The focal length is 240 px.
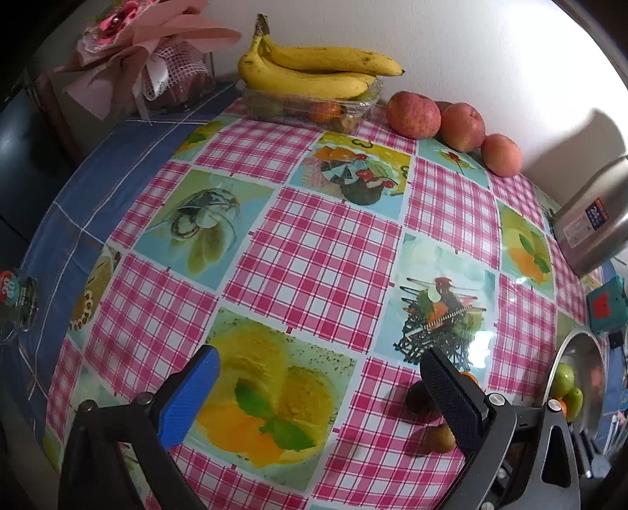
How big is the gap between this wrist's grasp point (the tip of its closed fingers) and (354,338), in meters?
0.055

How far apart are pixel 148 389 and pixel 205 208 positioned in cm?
17.5

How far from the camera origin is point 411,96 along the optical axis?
0.765ft

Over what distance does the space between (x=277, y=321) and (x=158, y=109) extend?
0.442 meters

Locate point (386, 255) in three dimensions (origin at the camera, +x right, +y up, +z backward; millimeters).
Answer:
(60, 18, -204)

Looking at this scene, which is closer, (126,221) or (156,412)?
(156,412)

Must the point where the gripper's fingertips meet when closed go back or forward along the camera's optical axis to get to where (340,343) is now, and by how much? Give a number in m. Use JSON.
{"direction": "forward", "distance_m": 0.044}

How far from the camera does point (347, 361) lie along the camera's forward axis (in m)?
0.170

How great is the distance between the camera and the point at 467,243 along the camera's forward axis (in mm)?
216

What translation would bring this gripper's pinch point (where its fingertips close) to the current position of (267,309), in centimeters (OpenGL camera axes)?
(-3.9, 0.9, -5.0)

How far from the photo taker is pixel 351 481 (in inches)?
5.17

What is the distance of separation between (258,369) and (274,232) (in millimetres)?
115

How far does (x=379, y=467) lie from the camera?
5.38 inches

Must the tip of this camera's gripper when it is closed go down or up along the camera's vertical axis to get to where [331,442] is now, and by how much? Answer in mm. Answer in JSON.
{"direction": "down", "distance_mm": 85}

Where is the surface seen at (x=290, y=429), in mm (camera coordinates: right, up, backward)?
(-20, -110, -147)

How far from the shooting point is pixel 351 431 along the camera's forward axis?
0.488ft

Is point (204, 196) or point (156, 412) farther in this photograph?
point (204, 196)

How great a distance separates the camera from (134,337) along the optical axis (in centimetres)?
16.0

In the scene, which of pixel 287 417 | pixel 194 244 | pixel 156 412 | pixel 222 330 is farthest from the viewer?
pixel 194 244

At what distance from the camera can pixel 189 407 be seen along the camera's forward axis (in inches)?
2.90

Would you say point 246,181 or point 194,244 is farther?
point 246,181

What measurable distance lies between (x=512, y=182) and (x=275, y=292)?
40.2 cm

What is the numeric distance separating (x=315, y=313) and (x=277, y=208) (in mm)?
104

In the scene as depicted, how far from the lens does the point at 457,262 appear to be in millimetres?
207

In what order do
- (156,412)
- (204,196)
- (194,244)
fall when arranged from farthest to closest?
(204,196), (194,244), (156,412)

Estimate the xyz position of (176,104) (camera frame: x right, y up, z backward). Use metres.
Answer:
(-0.245, 0.298, -0.282)

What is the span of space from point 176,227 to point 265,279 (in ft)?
0.357
